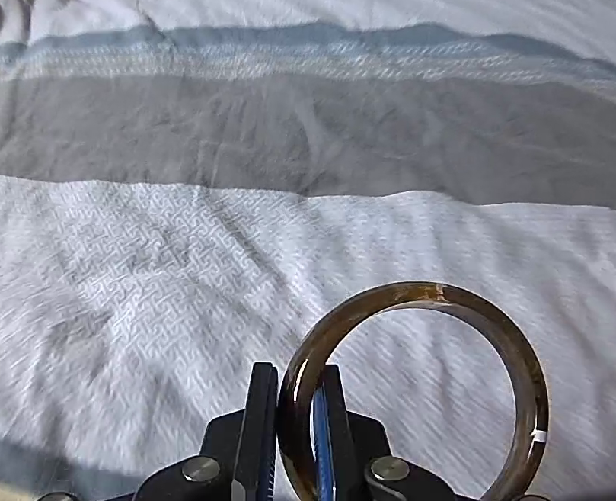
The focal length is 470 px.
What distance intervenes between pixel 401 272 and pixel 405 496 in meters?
0.181

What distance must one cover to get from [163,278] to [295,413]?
0.513ft

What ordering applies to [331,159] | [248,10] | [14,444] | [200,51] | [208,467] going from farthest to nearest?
[248,10] > [200,51] > [331,159] > [14,444] > [208,467]

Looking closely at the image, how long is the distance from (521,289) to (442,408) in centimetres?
8.2

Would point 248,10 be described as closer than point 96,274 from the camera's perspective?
No

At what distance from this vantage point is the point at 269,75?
38.4 cm

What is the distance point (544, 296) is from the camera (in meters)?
0.230

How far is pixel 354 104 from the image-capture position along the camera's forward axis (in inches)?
13.79

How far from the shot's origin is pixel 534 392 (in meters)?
0.114

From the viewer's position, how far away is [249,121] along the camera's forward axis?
1.113ft

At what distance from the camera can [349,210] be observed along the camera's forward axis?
27.5cm

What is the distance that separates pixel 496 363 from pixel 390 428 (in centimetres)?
6.1

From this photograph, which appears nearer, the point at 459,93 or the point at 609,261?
the point at 609,261

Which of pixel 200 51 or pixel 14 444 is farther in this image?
pixel 200 51

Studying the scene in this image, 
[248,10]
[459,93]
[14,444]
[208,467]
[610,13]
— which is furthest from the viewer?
[610,13]

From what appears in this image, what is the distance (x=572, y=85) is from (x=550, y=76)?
0.91 inches

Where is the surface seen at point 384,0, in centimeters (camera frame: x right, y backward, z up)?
(9.2, -49.9, 29.7)

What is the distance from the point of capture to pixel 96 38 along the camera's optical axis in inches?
18.15

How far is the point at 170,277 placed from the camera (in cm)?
24.4

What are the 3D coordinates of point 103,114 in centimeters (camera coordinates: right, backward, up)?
(-16.8, -35.1, 11.3)

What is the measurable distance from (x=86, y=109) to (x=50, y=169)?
8.1 cm

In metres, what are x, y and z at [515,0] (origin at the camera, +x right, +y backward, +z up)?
(0.284, -0.531, 0.340)

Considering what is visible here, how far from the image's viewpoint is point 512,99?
35.2 cm
